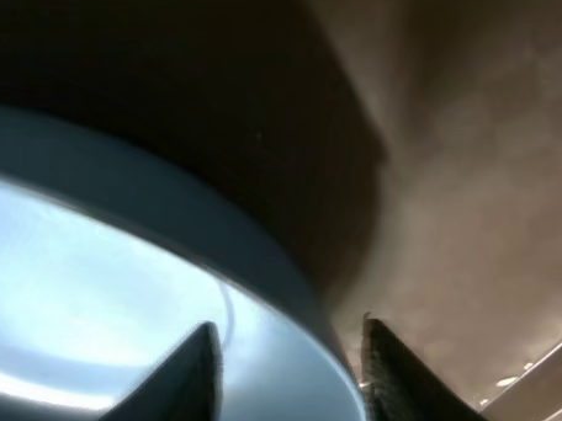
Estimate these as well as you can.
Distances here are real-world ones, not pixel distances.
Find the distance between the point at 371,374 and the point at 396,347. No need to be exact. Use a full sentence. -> Going straight from the point at 371,374 to the point at 396,347 covers 1 centimeter.
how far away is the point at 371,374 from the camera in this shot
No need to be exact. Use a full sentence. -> The distance between the lens and the point at 371,374 is 8 centimeters.
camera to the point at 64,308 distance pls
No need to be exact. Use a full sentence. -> The point at 64,308 sits 13 centimeters from the camera.
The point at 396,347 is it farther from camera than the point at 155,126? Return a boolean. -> false
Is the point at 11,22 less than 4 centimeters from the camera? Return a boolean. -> false
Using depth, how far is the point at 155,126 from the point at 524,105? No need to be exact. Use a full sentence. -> Measured point to point, the point at 155,126 and the point at 524,105 are 9 centimeters apart.
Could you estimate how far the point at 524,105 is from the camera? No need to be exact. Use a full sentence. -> Seen from the camera, the point at 524,105 lies at a depth of 10 centimeters.
